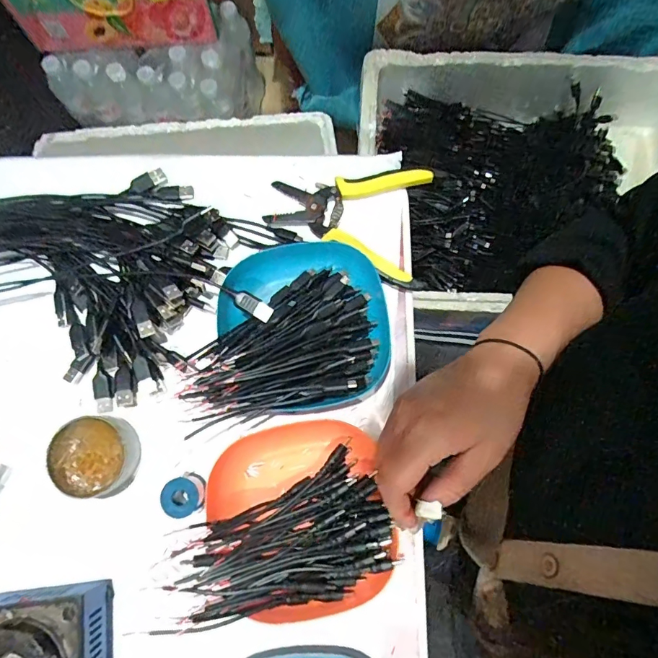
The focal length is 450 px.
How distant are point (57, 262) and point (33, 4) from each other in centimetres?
57.2

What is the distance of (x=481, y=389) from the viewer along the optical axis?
0.905 feet

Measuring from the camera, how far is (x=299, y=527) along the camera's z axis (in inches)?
13.31

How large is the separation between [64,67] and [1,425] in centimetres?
68.8

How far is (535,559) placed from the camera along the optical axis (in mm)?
264

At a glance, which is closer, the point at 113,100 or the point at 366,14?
the point at 366,14

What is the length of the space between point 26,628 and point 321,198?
1.306ft

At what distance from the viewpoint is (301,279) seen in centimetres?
39.8

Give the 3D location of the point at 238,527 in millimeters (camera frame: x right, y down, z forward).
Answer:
(-69, 152, 341)

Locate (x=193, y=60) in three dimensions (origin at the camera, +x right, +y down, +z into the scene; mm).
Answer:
(-237, -472, 782)

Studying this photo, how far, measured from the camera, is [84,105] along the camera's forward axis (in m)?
0.83

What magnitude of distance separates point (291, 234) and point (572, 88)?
0.61 meters

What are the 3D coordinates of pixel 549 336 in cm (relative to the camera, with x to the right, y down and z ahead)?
(16.0, 0.5, 32.4)

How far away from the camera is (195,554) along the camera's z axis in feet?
1.06

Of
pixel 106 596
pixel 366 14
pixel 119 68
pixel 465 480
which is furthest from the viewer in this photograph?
pixel 119 68

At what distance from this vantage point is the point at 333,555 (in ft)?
1.06

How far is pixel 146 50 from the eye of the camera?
771 mm

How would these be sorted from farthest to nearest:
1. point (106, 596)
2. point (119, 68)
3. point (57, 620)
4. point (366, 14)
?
1. point (119, 68)
2. point (366, 14)
3. point (106, 596)
4. point (57, 620)

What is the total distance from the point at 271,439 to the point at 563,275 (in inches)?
10.20

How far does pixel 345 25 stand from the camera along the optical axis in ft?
2.20

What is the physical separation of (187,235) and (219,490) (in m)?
0.21

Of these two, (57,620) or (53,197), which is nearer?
(57,620)

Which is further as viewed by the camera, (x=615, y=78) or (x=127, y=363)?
(x=615, y=78)
